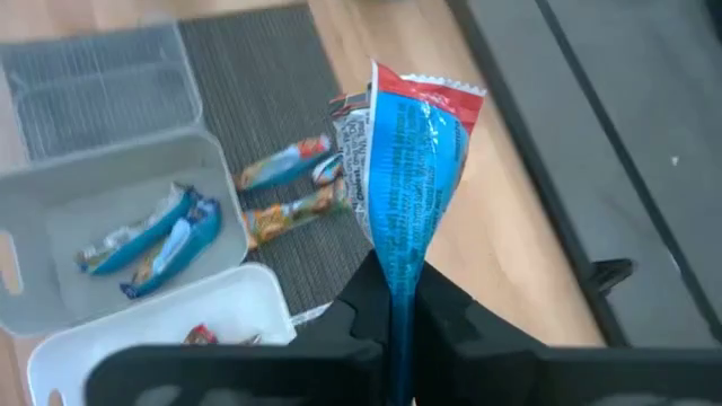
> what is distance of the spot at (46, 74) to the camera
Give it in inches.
The spot at (46, 74) sits about 15.9 in away.
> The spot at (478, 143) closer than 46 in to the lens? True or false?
True
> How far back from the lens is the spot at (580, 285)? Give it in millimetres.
Estimated at 472 mm.
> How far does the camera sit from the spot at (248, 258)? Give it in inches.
Looks like 15.3 in.
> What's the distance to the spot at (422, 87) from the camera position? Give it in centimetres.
The camera is 8.1 cm from the spot at (422, 87).
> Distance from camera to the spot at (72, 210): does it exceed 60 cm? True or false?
False
